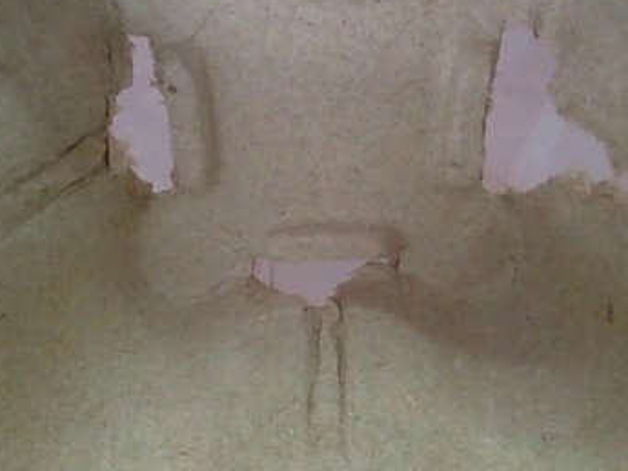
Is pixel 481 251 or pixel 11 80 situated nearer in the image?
pixel 11 80

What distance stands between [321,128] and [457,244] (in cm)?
2.8

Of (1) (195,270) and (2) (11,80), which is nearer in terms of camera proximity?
(2) (11,80)

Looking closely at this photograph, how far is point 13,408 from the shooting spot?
82mm

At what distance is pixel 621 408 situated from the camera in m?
0.088

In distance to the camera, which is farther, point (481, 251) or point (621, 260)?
point (481, 251)

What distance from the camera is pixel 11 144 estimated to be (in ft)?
0.269

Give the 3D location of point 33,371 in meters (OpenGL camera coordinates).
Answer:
(-0.034, -0.017, -0.085)

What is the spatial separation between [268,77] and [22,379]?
5.3 centimetres

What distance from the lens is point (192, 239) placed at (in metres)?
0.111

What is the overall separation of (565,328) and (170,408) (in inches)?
2.17

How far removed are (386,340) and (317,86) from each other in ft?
0.126

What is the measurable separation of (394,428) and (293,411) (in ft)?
0.042

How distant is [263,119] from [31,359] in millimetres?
47

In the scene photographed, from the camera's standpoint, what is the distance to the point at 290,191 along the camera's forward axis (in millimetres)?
111

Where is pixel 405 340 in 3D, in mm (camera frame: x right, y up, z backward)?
(12, -15, -97)

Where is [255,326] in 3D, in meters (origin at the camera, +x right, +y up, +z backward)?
(-0.008, -0.013, -0.099)

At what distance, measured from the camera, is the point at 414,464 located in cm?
8.6

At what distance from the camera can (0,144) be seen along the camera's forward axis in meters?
0.080

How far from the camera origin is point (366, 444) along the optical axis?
0.285 feet

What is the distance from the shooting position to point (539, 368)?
96 millimetres
